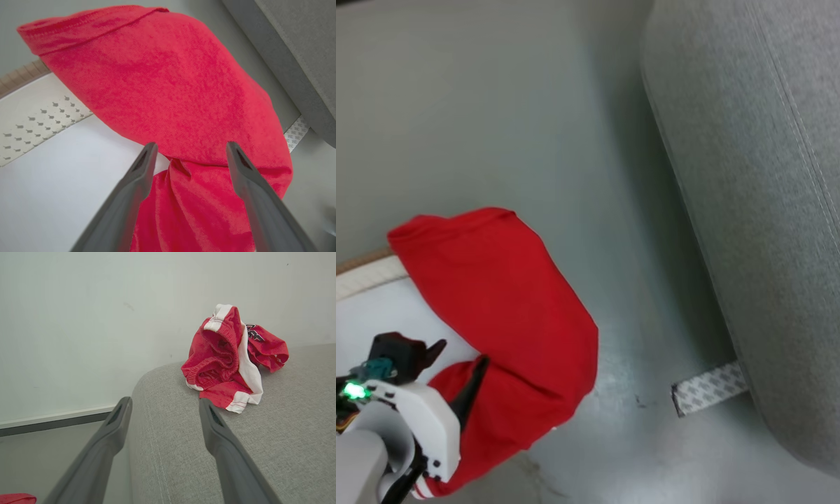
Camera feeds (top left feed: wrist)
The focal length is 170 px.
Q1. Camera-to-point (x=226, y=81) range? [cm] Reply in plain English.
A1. Seen from the camera, point (x=226, y=81) lies at a depth of 16.2 centimetres.

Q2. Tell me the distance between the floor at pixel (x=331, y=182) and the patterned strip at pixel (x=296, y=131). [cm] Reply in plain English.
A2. The estimated distance from the patterned strip at pixel (x=296, y=131) to the floor at pixel (x=331, y=182) is 16.0 centimetres.

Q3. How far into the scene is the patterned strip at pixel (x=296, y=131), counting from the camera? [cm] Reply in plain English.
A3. From the lens, the patterned strip at pixel (x=296, y=131) is about 37.3 centimetres away.

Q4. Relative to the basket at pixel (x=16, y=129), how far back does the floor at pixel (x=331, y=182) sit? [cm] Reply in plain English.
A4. The depth of the floor at pixel (x=331, y=182) exceeds that of the basket at pixel (x=16, y=129) by 18.9 centimetres.

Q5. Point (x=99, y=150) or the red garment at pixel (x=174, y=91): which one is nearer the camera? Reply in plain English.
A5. In the comparison between point (x=99, y=150) and the red garment at pixel (x=174, y=91), the closer to the camera is the red garment at pixel (x=174, y=91).

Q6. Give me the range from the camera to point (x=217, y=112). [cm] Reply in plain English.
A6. From the lens, point (x=217, y=112) is about 16.8 centimetres away.

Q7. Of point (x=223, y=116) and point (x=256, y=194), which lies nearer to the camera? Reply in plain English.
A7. Between point (x=223, y=116) and point (x=256, y=194), the lens is nearest to point (x=256, y=194).

